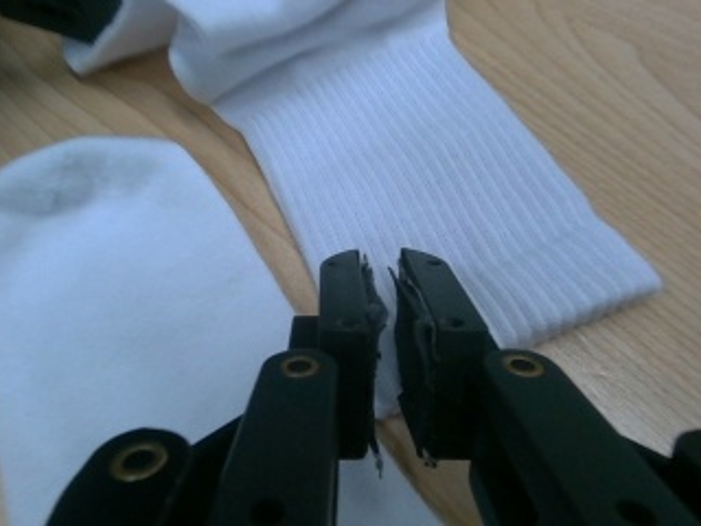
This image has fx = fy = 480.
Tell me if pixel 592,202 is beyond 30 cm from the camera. No
